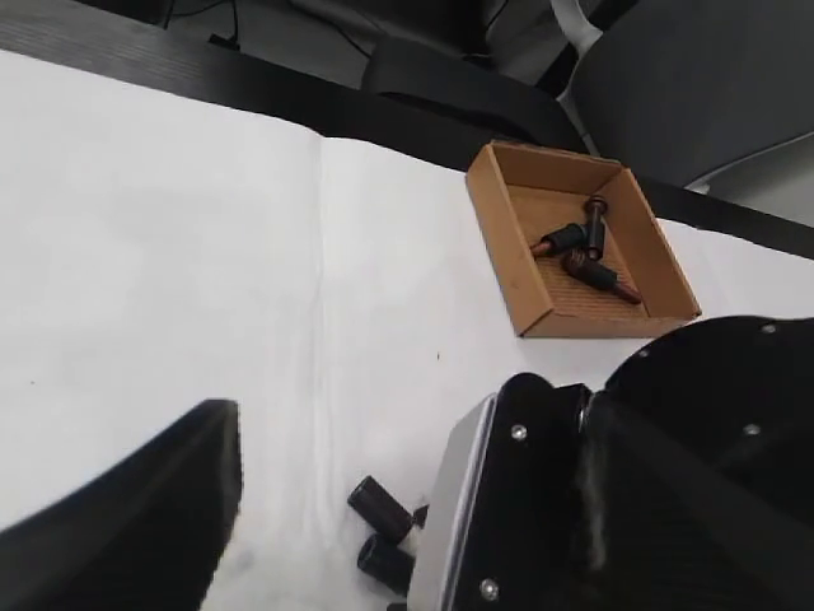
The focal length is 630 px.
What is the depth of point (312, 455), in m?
0.335
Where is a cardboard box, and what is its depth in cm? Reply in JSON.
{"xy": [527, 190], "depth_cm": 54.2}
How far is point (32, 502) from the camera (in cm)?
27.3
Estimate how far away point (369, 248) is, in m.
0.431
